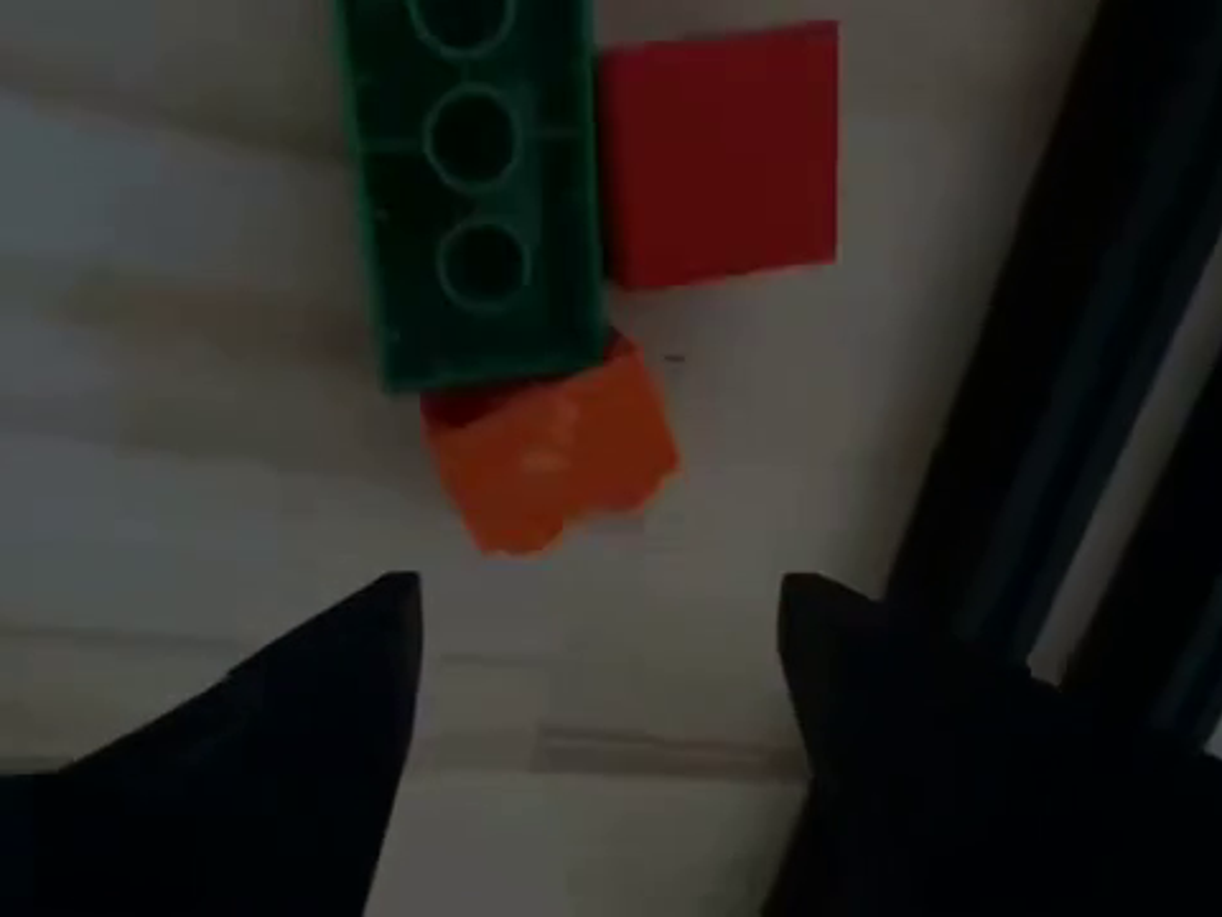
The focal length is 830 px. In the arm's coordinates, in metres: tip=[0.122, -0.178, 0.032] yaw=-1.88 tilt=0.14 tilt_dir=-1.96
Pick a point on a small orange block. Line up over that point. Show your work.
Small orange block: pixel (553, 449)
Spot straight below the gripper: (554, 474)
Gap right in the picture ≈ -0.005 m
Gap up in the picture ≈ 0.017 m
Picture right, in the arm's axes = (cos(yaw), sin(yaw)) = (cos(-1.88), sin(-1.88)) = (-0.304, -0.953)
Picture up, in the arm's axes = (-sin(yaw), cos(yaw)) = (0.953, -0.304)
Move = gap right · picture right + gap up · picture up = -0.005 · (-0.304, -0.953) + 0.017 · (0.953, -0.304) = (0.018, 0.000) m
Goal = tip + move = (0.122, -0.178) + (0.018, 0.000) = (0.140, -0.178) m
Length of the move = √(0.018² + 0.000²) = 0.018 m
Lined up already (within 0.02 m)? 0.018 < 0.02, so yes
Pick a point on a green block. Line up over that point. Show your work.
Green block: pixel (467, 67)
Spot straight below the gripper: (554, 474)
Gap right in the picture ≈ -0.016 m
Gap up in the picture ≈ 0.066 m
Picture right, in the arm's axes = (cos(yaw), sin(yaw)) = (cos(-1.88), sin(-1.88)) = (-0.304, -0.953)
Picture up, in the arm's axes = (-sin(yaw), cos(yaw)) = (0.953, -0.304)
Move = gap right · picture right + gap up · picture up = -0.016 · (-0.304, -0.953) + 0.066 · (0.953, -0.304) = (0.068, -0.005) m
Goal = tip + move = (0.122, -0.178) + (0.068, -0.005) = (0.190, -0.183) m
Length of the move = √(0.068² + (-0.005)²) = 0.068 m
Lined up already (within 0.02 m)? 0.068 ≥ 0.02, so no
